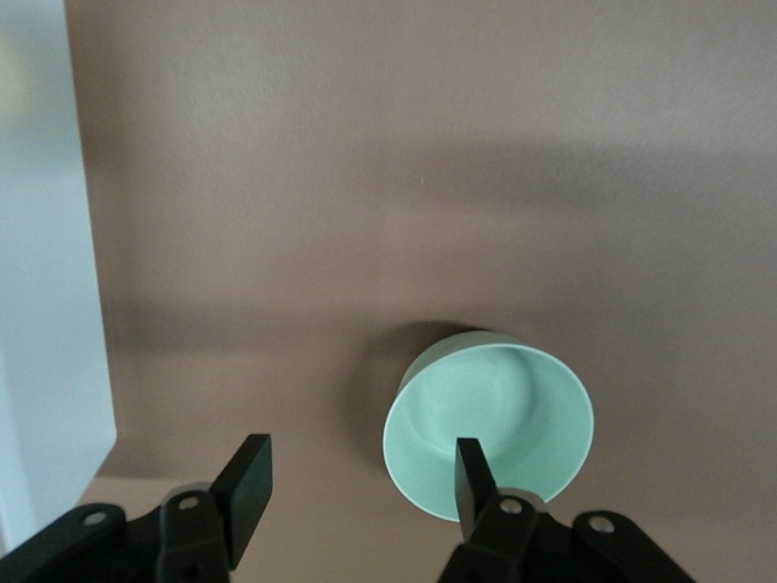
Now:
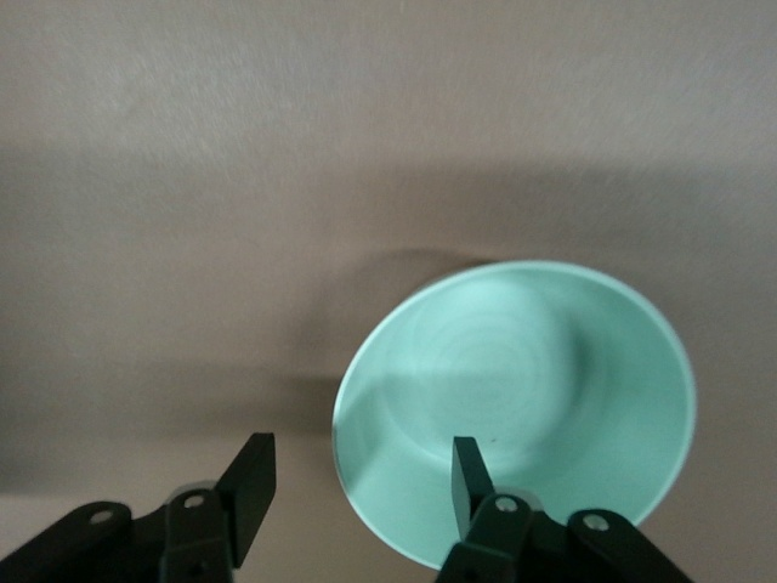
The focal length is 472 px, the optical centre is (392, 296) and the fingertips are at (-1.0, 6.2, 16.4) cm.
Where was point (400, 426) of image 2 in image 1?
[417, 430]
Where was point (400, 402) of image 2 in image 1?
[416, 414]
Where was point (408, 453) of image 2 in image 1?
[423, 448]
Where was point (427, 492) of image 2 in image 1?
[437, 473]
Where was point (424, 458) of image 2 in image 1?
[434, 451]
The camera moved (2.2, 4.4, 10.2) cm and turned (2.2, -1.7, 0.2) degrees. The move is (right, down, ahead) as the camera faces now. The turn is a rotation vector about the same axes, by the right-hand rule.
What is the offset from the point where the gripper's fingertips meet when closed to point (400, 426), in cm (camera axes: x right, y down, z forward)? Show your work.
Match in image 1: (417, 430)
Lens distortion: small
Without the rotation = (417, 430) rotated by (-2.2, 1.7, -0.2) degrees = (432, 450)
Disparity in x = 432 - 400 = 32 px
Pixels from centre = 432 - 392 = 40 px
Depth = (focal length × move right - pixels from centre × move ahead) / disparity = (472 × 2.2 - 40 × 10.2) / 32 = (1038.4 - 408) / 32 = 630.4 / 32 = 19.7 cm
Right of the camera = (x - centre x) × depth / focal length = (400 - 392) × 19.7 / 472 = 0.3 cm
Down from the camera = (y - centre y) × depth / focal length = (426 - 296) × 19.7 / 472 = 5.4 cm
From the fingertips = (right, down, depth) - fingertips = (0.3, 5.4, 19.7) - (-1.0, 6.2, 16.4) = (1.3, -0.8, 3.3) cm
Would closing now pinch that exact spot? no
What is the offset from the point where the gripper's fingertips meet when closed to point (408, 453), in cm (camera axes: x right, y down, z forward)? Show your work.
Match in image 1: (423, 448)
Lens distortion: small
Without the rotation = (423, 448) rotated by (-2.2, 1.7, -0.2) degrees = (438, 469)
Disparity in x = 438 - 408 = 30 px
Pixels from centre = 438 - 392 = 46 px
Depth = (focal length × move right - pixels from centre × move ahead) / disparity = (472 × 2.2 - 46 × 10.2) / 30 = (1038.4 - 469.2) / 30 = 569.2 / 30 = 19.0 cm
Right of the camera = (x - centre x) × depth / focal length = (408 - 392) × 19.0 / 472 = 0.6 cm
Down from the camera = (y - centre y) × depth / focal length = (453 - 296) × 19.0 / 472 = 6.3 cm
From the fingertips = (right, down, depth) - fingertips = (0.6, 6.3, 19.0) - (-1.0, 6.2, 16.4) = (1.6, 0.1, 2.6) cm
Would closing now pinch that exact spot? no
